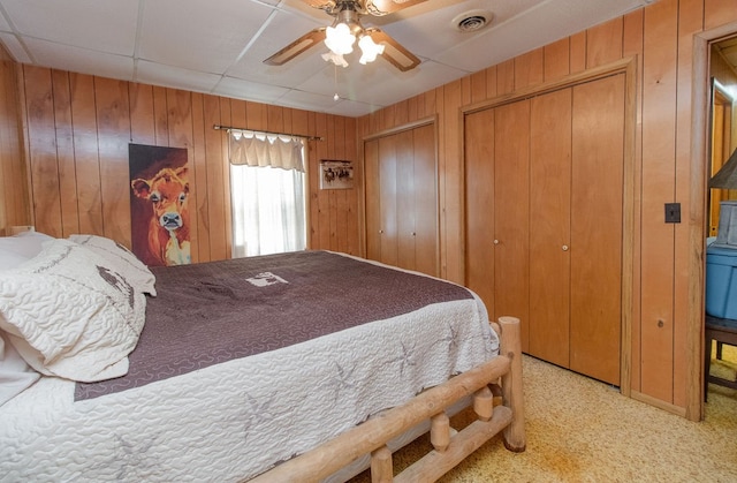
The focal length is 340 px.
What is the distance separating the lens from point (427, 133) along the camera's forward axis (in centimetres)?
353

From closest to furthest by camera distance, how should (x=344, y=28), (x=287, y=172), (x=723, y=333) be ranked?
(x=344, y=28), (x=723, y=333), (x=287, y=172)

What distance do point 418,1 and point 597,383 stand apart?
256 centimetres

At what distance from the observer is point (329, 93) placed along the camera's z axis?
136 inches

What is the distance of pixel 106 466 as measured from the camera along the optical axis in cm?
85

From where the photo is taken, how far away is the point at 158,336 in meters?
1.19

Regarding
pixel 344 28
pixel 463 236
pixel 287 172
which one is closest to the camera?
pixel 344 28

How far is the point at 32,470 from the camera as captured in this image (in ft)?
2.56

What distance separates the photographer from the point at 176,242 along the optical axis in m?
3.27

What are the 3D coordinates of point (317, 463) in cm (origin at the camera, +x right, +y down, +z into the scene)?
(-16, 70, 106)

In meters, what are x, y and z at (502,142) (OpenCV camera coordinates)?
(1.12, -0.82, 2.83)

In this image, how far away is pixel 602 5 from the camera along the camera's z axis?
1979 mm

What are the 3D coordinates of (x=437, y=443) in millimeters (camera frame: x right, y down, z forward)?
(277, 814, 1375)

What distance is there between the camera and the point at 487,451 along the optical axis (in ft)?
5.55

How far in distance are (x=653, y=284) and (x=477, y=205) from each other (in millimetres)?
1401

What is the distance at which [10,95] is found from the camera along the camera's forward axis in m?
2.41

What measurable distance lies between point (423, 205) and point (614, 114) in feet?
6.00

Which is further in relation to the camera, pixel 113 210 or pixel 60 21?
pixel 113 210

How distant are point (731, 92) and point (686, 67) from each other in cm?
168

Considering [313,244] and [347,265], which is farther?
[313,244]

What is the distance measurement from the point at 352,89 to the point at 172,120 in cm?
174

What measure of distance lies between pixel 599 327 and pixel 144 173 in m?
3.90
